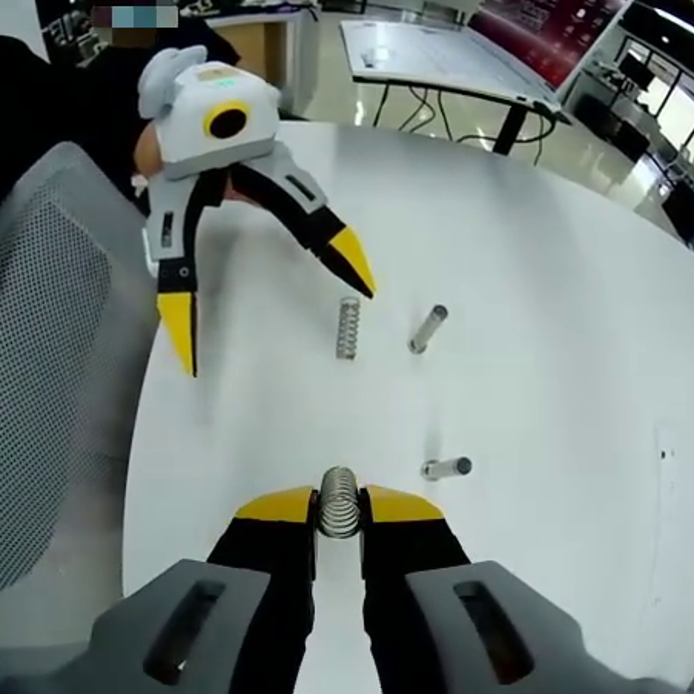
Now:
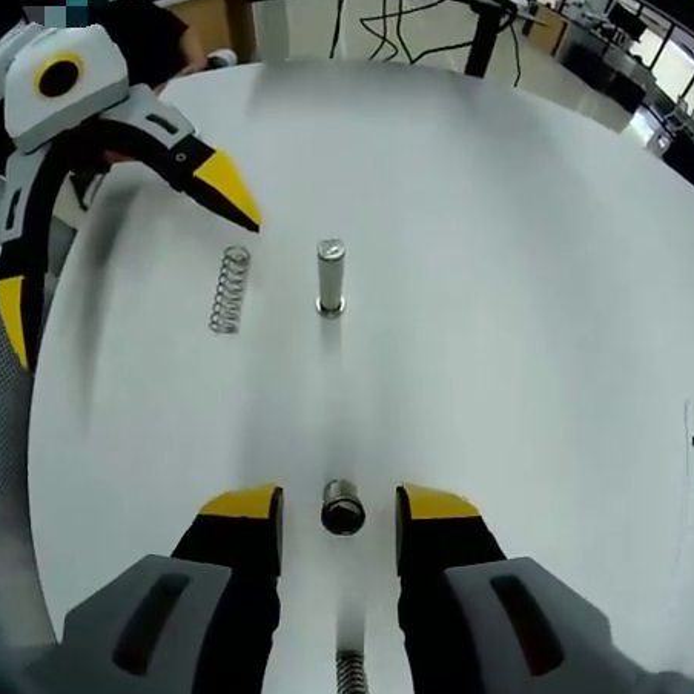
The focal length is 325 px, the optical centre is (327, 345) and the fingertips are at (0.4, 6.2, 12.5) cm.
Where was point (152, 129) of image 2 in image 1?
[292, 191]
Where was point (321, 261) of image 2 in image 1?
[431, 319]
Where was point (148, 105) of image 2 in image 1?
[286, 165]
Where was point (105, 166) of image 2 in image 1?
[219, 201]
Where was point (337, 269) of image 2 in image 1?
[437, 324]
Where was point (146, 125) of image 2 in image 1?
[286, 185]
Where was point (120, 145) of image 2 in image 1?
[254, 192]
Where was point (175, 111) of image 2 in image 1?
[310, 177]
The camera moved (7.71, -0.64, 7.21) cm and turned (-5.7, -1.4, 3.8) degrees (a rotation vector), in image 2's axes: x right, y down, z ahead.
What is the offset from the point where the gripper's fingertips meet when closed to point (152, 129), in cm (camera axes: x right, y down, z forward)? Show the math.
Match in image 1: (292, 191)
Lens distortion: too large to triangulate
Estimated depth ≈ 13.3 cm
Right of the camera ≈ -9.9 cm
Down from the camera ≈ -12.1 cm
From the fingertips = (right, down, depth) - fingertips = (-9.9, -12.1, 13.3) - (0.4, 6.2, 12.5) = (-10.3, -18.3, 0.8) cm
Between the fingers? no
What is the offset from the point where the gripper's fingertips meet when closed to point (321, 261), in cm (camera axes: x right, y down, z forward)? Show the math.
Match in image 1: (431, 319)
Lens distortion: small
With the camera's turn undone = (431, 319) rotated by (5.7, 1.4, -3.8) degrees = (438, 278)
Shift in x = 438 - 321 = 117 px
Pixels from centre = 438 - 327 = 111 px
Depth = (focal length · move right - pixels from centre · move ahead) / shift = (325 · 7.71 - 111 · 7.21) / 117 = (2505.75 - 800.31) / 117 = 1705.44 / 117 = 14.6 cm
Right of the camera = (x - centre x) · depth / focal length = (321 - 327) · 14.6 / 325 = -0.3 cm
Down from the camera = (y - centre y) · depth / focal length = (261 - 345) · 14.6 / 325 = -3.8 cm
From the fingertips = (right, down, depth) - fingertips = (-0.3, -3.8, 14.6) - (0.4, 6.2, 12.5) = (-0.7, -10.0, 2.1) cm
Between the fingers? no
